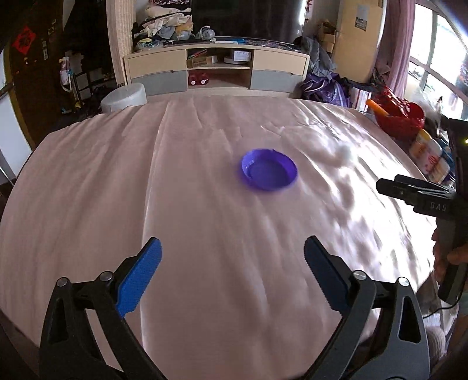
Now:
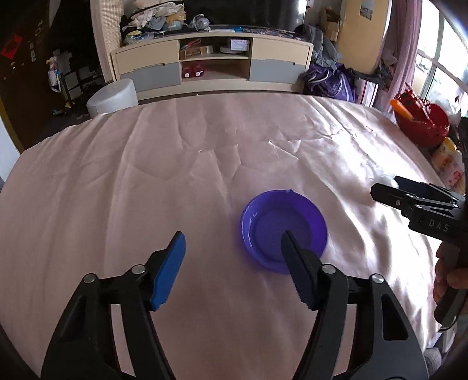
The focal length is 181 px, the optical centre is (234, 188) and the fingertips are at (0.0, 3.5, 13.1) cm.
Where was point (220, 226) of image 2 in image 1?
[228, 167]
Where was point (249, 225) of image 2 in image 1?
[246, 167]
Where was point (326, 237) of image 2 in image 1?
[296, 175]
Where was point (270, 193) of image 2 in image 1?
[259, 150]
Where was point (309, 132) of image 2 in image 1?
[291, 122]
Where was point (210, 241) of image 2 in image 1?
[222, 174]
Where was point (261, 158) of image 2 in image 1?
[255, 134]
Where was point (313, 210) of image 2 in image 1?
[288, 161]
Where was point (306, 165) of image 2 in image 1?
[287, 140]
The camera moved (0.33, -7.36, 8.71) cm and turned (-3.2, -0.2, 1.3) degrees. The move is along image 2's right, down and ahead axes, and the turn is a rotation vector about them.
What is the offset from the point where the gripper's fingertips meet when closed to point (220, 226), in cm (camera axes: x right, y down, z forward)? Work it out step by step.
Match in image 1: (228, 167)
Lens distortion: small
Corrected for the turn = (228, 167) rotated by (3.2, 0.2, -1.3) degrees = (228, 157)
Shift in y = 157 - 226 = -69 px
Pixels from centre = 157 - 188 = -31 px
Depth = (focal length × move down - pixels from centre × move ahead) / shift = (181 × (-7.36) - (-31) × 8.71) / (-69) = (-1332.16 - (-270.01)) / (-69) = -1062.15 / (-69) = 15.4 cm
Right of the camera ≈ -1.2 cm
Down from the camera ≈ 3.4 cm
Offset = (right, down, depth) - fingertips = (-1.2, 3.4, 15.4) - (0.0, 3.5, 13.1) = (-1.2, -0.1, 2.3) cm
Between the fingers? no
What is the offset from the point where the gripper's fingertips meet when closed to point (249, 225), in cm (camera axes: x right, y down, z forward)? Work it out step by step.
Match in image 1: (246, 167)
Lens distortion: small
Corrected for the turn = (246, 167) rotated by (3.2, 0.2, -1.3) degrees = (246, 156)
Shift in y = 156 - 225 = -69 px
Pixels from centre = 156 - 188 = -32 px
Depth = (focal length × move down - pixels from centre × move ahead) / shift = (181 × (-7.36) - (-32) × 8.71) / (-69) = (-1332.16 - (-278.72)) / (-69) = -1053.44 / (-69) = 15.3 cm
Right of the camera = (x - centre x) × depth / focal length = (249 - 234) × 15.3 / 181 = 1.3 cm
Down from the camera = (y - centre y) × depth / focal length = (225 - 188) × 15.3 / 181 = 3.1 cm
Offset = (right, down, depth) - fingertips = (1.3, 3.1, 15.3) - (0.0, 3.5, 13.1) = (1.3, -0.4, 2.2) cm
Between the fingers? no
